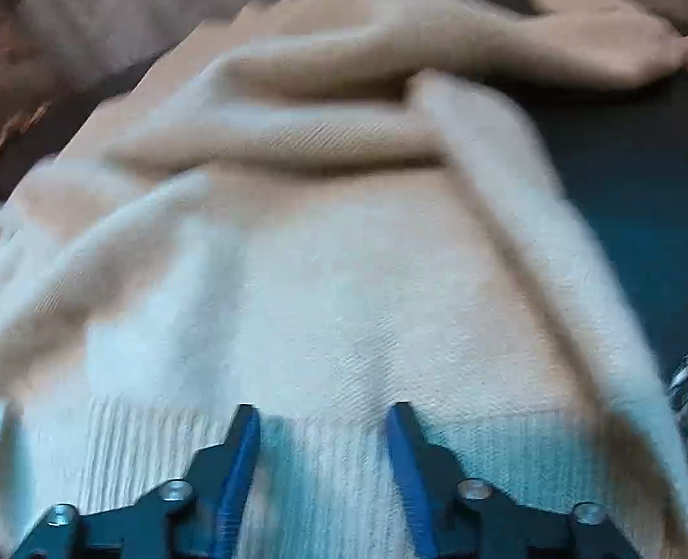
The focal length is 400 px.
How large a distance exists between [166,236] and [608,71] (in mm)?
274

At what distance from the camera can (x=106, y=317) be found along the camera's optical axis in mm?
157

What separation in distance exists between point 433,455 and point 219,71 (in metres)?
0.215

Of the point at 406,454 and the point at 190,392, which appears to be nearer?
the point at 406,454

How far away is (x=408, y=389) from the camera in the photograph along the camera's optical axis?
0.121 metres

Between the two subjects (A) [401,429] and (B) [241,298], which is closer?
(A) [401,429]

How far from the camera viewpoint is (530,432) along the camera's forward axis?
105 millimetres

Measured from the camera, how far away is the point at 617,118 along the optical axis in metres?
0.184

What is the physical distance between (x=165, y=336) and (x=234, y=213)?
0.211ft

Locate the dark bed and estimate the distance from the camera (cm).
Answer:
(643, 169), 16.0 cm

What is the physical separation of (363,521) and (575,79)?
0.833ft

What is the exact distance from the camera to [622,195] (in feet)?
0.511

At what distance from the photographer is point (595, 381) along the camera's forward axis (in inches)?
3.98

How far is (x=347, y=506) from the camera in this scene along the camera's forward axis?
10.3cm

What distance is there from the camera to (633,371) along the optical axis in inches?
3.59

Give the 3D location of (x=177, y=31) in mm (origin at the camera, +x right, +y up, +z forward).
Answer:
(-246, 388, 478)

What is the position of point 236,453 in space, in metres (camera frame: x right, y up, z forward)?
(-0.026, -0.042, 0.087)

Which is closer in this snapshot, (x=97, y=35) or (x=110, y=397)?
(x=110, y=397)
